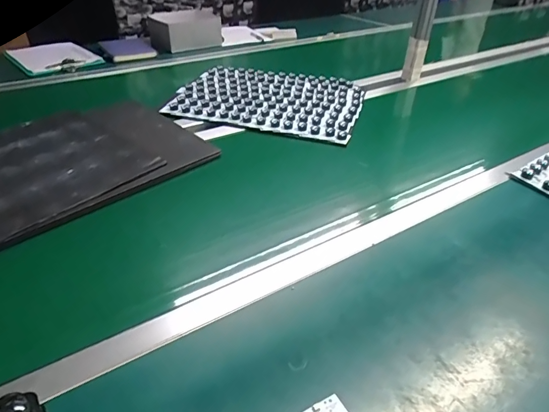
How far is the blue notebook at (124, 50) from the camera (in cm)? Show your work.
Edge pixels: (98, 42), (157, 54)
Real span ≈ 20.6 cm
Span in pixels = √((157 - 98)² + (54 - 42)²) = 60 px
Focal length ≈ 400 px
Depth = focal length · real span / span in pixels = 400 · 20.6 / 60 = 137.3 cm
